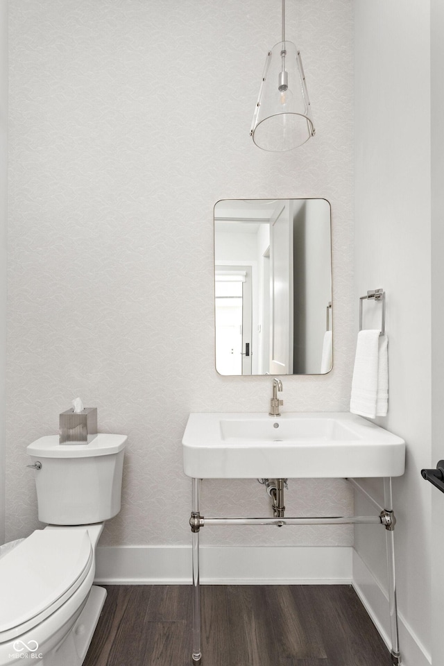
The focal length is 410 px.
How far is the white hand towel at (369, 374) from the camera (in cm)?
151.5
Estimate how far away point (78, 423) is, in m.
1.678
